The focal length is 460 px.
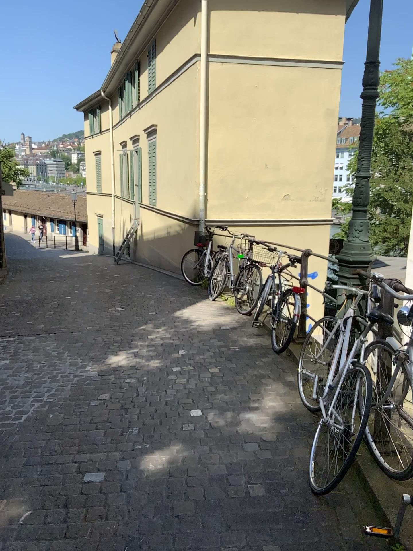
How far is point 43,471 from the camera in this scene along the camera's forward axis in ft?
8.28

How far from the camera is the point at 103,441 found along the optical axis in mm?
2834

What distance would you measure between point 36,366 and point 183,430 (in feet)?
6.45

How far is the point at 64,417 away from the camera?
318 cm

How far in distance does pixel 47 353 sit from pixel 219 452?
8.61 ft

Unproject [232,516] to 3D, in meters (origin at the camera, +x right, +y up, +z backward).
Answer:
(0.11, -1.11, -2.12)

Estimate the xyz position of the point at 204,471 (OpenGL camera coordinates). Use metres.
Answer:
(-0.02, -1.06, -2.48)

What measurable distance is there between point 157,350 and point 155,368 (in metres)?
0.53

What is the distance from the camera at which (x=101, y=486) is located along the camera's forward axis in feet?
7.78

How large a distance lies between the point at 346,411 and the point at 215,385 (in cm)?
152

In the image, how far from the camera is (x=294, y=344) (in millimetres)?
4773

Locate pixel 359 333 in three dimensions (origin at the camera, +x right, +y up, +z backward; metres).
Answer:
(0.90, -0.35, -2.73)

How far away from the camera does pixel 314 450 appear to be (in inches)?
96.9

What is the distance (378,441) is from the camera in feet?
8.53

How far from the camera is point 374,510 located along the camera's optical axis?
7.01 ft

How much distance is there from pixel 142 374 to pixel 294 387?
4.27 ft

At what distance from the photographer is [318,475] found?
235cm
